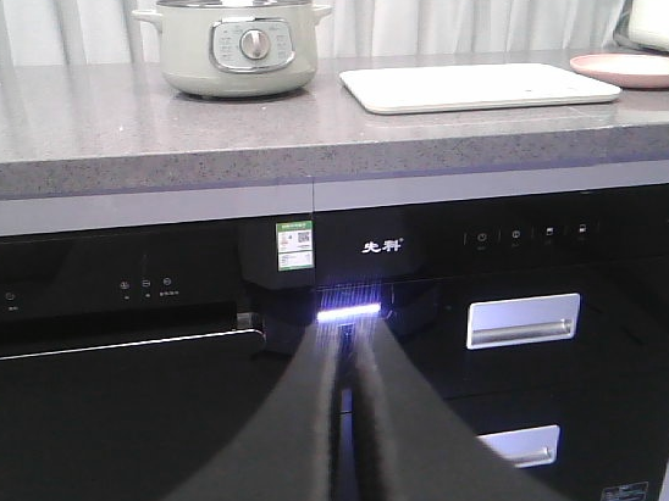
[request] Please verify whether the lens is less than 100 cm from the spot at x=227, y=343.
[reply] yes
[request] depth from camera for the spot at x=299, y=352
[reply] 10.0 cm
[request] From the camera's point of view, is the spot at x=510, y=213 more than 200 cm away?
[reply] no
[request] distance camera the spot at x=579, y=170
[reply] 76.7 cm
